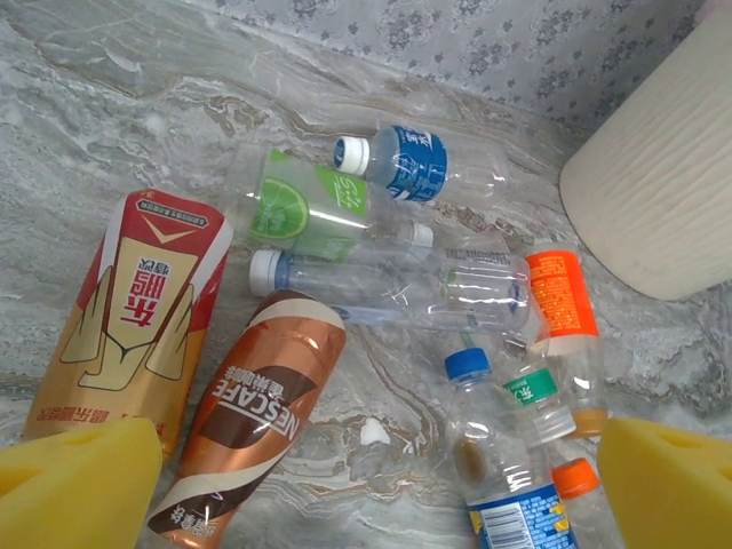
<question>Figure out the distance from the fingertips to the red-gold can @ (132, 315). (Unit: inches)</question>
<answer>Looks like 6.6 inches.</answer>
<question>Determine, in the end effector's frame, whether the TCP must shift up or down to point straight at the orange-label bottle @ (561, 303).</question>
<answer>Go down.</answer>
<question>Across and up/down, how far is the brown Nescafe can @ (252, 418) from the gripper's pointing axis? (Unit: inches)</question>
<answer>In the end effector's frame, pointing the fingers straight at the brown Nescafe can @ (252, 418) calls for a shift of 2.4 inches to the left and 3.4 inches down.</answer>
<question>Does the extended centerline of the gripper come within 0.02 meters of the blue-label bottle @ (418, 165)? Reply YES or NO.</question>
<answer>NO</answer>
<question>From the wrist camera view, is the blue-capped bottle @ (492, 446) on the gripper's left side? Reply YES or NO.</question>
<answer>NO</answer>
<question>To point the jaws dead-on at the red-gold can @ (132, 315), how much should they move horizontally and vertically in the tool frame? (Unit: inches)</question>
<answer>To line the gripper up with the red-gold can @ (132, 315) in its own frame, it should move 4.6 inches to the left and 1.5 inches down.</answer>
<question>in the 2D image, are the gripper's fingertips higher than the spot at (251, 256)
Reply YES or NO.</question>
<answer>NO.</answer>
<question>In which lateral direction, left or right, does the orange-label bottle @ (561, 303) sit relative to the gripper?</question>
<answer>I'm going with right.</answer>
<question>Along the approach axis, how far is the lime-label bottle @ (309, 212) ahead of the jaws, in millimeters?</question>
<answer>223 millimeters.</answer>
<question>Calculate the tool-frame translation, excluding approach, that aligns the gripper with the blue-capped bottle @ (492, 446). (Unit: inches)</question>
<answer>Move 3.0 inches to the right and 6.1 inches down.</answer>
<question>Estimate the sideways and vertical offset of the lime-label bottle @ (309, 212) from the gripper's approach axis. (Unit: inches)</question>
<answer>Aligning the claw with the lime-label bottle @ (309, 212) in the gripper's frame takes 1.8 inches to the left and 0.8 inches down.</answer>
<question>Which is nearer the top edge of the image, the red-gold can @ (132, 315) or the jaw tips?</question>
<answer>The red-gold can @ (132, 315) is nearer the top of the image than the jaw tips.</answer>
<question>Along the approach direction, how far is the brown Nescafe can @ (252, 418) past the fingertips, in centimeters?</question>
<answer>About 10.0 centimeters.</answer>
